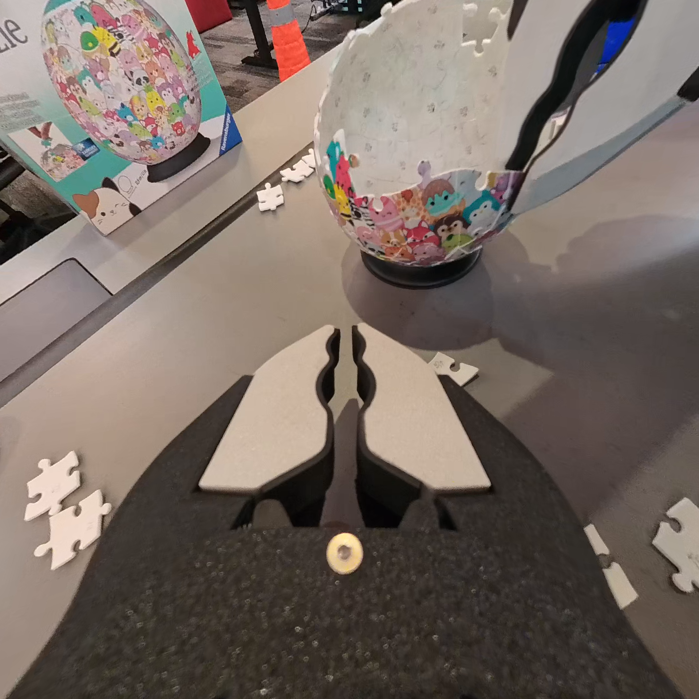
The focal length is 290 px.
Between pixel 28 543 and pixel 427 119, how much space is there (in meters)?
0.353

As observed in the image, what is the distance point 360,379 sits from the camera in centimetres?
10.4

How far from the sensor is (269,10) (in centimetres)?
132.4

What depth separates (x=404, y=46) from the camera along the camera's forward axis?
168 mm

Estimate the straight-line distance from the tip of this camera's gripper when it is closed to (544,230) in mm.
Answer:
180

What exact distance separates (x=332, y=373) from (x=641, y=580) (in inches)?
6.01

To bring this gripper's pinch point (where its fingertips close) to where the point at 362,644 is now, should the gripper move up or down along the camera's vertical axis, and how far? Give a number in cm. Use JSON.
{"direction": "down", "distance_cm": 5.0}

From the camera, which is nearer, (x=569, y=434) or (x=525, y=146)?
(x=525, y=146)

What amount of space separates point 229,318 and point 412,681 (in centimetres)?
21.9

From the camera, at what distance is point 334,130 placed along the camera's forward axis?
0.181 m

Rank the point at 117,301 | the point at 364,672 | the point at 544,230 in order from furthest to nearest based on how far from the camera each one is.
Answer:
the point at 117,301 > the point at 544,230 > the point at 364,672

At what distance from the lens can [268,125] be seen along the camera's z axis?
0.363 metres

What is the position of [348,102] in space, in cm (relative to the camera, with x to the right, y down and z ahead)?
(-0.1, -15.3, 18.2)

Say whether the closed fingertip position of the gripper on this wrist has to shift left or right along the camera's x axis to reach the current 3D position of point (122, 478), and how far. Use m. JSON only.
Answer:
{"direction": "left", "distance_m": 0.133}

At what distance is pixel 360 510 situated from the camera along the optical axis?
147 mm

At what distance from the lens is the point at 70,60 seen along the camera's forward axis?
226 mm

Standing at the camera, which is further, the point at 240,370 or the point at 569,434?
the point at 240,370

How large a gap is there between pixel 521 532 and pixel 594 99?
0.137m

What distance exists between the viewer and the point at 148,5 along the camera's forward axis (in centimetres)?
24.2

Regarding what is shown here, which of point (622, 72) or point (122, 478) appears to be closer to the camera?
point (622, 72)

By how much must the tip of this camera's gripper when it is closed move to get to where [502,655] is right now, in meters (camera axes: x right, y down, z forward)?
(0.022, 0.050, -0.104)

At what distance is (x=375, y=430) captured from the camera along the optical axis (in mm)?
76

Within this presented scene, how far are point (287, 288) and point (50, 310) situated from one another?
8.45 inches

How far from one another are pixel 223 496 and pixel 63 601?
17.3 cm

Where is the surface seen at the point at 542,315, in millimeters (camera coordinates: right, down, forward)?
(121, -21, 184)

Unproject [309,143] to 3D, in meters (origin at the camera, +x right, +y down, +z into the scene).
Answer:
(-0.045, -0.231, 0.329)

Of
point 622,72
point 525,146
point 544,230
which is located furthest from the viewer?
point 544,230
